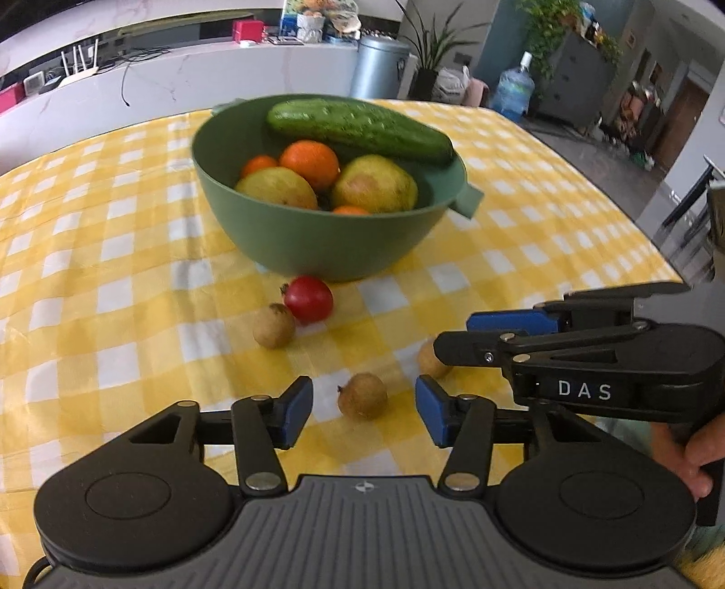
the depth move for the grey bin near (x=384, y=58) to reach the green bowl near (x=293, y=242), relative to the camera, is closer
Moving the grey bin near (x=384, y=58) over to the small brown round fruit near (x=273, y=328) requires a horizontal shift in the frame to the left.
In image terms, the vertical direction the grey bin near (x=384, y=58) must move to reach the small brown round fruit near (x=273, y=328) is down.
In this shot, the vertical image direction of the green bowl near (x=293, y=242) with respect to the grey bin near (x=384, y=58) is down.
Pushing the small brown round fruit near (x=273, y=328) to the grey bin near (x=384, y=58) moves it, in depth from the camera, farther
